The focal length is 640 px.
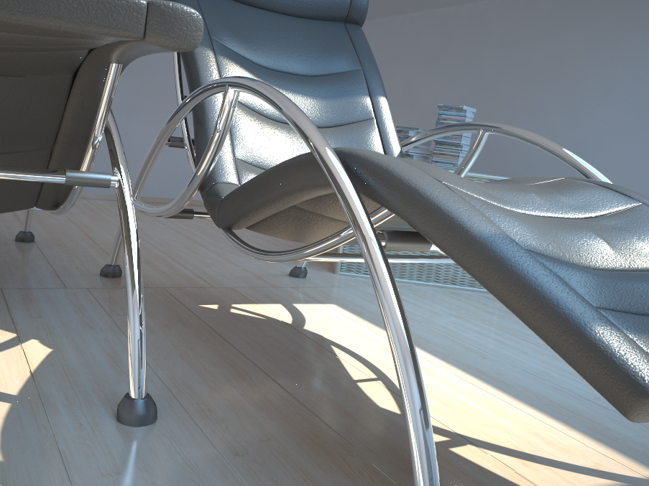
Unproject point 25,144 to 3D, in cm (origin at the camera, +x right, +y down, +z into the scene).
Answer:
(-67, -22, 141)

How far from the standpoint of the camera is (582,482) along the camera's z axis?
3.88 ft

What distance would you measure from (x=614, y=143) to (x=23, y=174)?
269cm

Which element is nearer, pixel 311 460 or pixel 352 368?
pixel 311 460

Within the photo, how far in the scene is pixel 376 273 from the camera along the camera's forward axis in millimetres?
903

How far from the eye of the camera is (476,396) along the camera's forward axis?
5.07 feet

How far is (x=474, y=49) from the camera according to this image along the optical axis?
383 centimetres

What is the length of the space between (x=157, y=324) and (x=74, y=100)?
0.68 metres

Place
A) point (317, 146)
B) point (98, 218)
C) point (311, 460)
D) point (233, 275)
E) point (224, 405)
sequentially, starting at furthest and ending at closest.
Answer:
1. point (98, 218)
2. point (233, 275)
3. point (224, 405)
4. point (311, 460)
5. point (317, 146)

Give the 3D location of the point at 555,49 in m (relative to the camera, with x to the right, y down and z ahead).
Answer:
(1.20, -1.01, 3.34)

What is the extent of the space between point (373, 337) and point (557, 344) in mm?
1197

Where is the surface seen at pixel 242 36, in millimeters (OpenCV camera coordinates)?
(-248, -626, 1925)

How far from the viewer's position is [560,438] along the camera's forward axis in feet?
4.48

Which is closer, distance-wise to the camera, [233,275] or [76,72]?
[76,72]

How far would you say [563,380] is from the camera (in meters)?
1.76

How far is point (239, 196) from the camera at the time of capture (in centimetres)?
141

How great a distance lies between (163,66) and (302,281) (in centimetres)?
241

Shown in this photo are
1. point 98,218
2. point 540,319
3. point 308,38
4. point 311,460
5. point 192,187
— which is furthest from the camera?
point 98,218

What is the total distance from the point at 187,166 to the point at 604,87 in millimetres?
2731

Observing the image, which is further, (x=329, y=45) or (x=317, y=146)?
(x=329, y=45)

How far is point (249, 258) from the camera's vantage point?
9.52 ft

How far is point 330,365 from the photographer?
162cm

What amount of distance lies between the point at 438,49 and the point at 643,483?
3.36 metres
